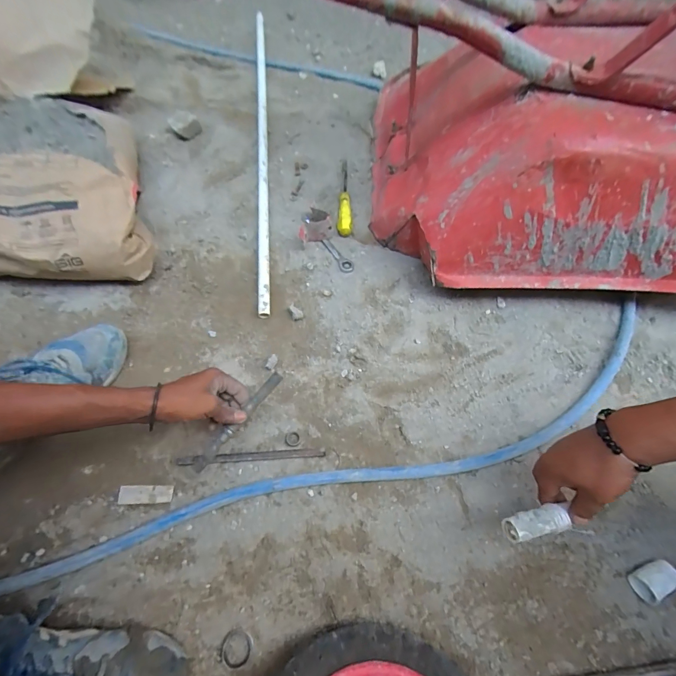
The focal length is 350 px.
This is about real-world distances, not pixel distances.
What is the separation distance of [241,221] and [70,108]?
378 mm

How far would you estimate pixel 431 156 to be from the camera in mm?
611

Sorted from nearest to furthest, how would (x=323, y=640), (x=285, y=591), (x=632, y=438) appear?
(x=632, y=438), (x=323, y=640), (x=285, y=591)

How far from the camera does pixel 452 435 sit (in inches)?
21.54

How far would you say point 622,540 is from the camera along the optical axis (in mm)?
492

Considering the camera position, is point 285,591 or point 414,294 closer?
point 285,591

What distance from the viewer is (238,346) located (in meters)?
0.593

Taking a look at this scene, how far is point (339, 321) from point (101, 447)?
0.416 metres

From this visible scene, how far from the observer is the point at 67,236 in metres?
0.547

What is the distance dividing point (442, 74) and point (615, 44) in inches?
10.87

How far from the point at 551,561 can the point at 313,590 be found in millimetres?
329

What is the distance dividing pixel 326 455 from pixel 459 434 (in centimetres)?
21.3

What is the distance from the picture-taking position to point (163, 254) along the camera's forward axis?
25.99 inches

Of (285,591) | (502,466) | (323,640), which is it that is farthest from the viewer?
(502,466)

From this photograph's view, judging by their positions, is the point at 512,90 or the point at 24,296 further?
the point at 24,296

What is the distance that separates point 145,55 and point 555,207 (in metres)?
1.065

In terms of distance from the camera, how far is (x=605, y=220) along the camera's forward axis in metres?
0.517

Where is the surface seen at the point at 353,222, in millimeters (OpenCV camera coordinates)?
(32, -239, 716)

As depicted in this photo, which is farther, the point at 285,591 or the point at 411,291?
the point at 411,291

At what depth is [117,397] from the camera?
380mm

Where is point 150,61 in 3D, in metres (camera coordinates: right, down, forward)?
(-0.486, -0.718, 0.897)

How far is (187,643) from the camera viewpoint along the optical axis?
0.422 m

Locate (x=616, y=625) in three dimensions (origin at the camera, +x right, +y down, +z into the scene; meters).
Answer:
(0.363, 0.375, 0.451)
